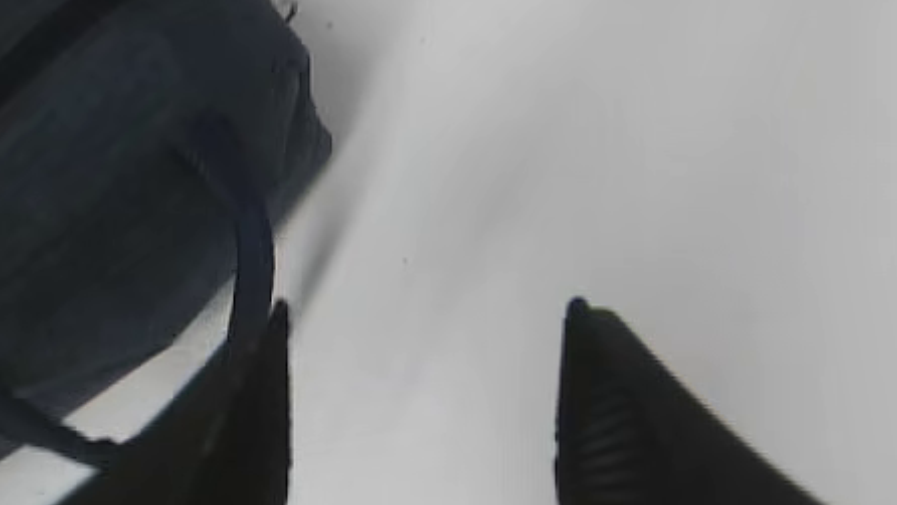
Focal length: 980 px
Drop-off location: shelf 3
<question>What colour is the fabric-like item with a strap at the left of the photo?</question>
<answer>It is a dark navy or blackish colour.</answer>
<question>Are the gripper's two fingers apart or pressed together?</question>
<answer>Apart</answer>
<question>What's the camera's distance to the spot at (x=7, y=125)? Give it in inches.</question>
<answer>Approximately 12.5 inches.</answer>
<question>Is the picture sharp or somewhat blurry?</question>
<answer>The picture is somewhat blurry, with soft edges and little fine detail.</answer>
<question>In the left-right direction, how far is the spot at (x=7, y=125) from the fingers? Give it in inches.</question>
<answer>5.1 inches to the left.</answer>
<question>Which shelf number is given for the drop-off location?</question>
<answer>The drop-off location is shelf 3.</answer>
